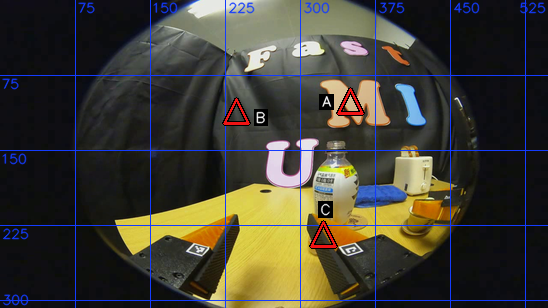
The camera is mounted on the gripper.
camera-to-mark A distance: 63.5 centimetres
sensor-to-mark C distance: 9.5 centimetres
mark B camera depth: 96.8 centimetres
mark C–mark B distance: 104.7 centimetres
